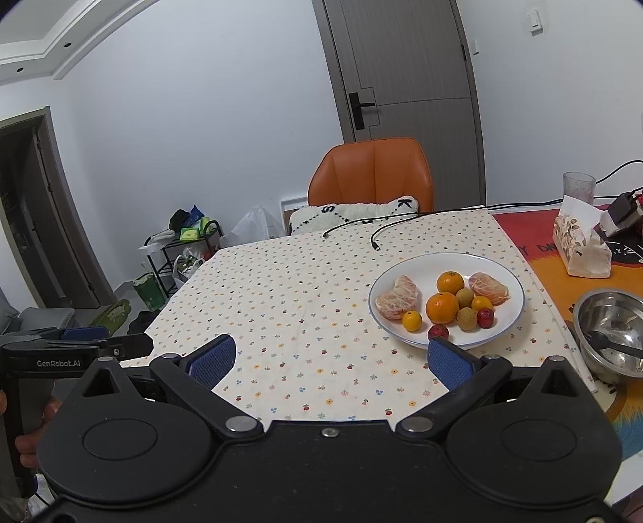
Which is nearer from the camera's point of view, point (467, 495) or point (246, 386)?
point (467, 495)

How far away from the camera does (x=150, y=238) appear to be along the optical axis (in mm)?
2019

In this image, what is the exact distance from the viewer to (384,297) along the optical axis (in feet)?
1.27

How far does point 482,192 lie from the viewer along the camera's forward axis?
1.79 meters

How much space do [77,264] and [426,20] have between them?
3.46m

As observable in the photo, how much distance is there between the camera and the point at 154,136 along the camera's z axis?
5.862ft

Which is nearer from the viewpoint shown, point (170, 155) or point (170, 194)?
point (170, 155)

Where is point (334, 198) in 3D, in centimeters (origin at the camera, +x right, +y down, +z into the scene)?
(1.7, -24.9, 110.4)

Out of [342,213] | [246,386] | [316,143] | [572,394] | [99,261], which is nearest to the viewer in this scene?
[572,394]

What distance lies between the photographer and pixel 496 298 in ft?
1.15

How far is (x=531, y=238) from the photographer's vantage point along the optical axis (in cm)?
50.4

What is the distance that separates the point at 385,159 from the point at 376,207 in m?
0.19

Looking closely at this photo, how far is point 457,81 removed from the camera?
1468mm

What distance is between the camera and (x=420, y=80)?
1.50 metres

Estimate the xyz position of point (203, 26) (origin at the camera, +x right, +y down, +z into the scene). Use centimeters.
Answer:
(-84.7, -159.2, 139.0)

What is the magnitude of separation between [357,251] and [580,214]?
1.463 feet

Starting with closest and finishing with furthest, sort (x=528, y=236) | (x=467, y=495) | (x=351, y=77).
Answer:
(x=467, y=495)
(x=528, y=236)
(x=351, y=77)

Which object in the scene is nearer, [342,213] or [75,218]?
[342,213]

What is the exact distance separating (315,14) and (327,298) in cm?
180.4

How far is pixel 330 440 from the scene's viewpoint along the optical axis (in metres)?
0.05

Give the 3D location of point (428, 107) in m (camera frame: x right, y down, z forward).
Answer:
(0.596, -0.962, 1.576)

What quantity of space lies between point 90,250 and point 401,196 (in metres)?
2.72

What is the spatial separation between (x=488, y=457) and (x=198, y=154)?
2197 millimetres
